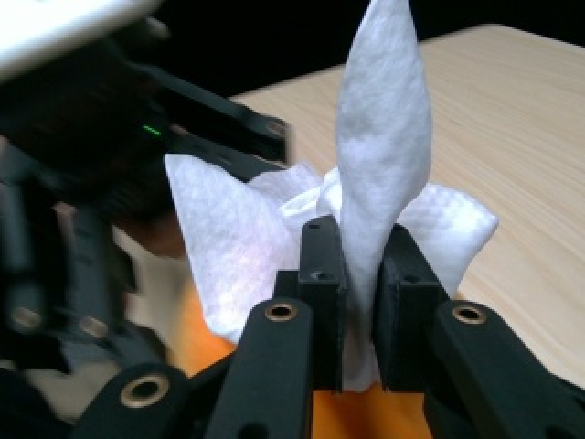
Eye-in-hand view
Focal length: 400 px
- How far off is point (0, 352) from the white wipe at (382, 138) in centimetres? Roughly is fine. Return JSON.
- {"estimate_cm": 48}
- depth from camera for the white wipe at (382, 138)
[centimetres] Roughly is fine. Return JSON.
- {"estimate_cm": 8}
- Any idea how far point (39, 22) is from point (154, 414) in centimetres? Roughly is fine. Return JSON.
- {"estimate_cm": 11}
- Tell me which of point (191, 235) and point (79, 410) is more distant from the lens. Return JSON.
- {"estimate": "point (79, 410)"}
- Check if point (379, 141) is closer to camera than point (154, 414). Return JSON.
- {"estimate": false}
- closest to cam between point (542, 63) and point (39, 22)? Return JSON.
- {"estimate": "point (39, 22)"}
